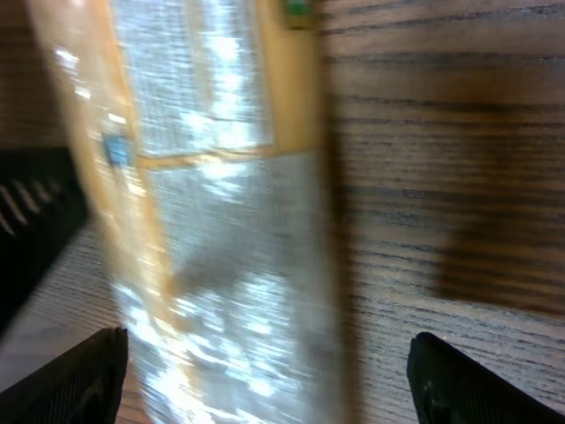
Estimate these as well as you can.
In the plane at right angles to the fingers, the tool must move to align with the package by 2.3cm to the left and 6.2cm up.
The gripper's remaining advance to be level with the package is 3.6cm.
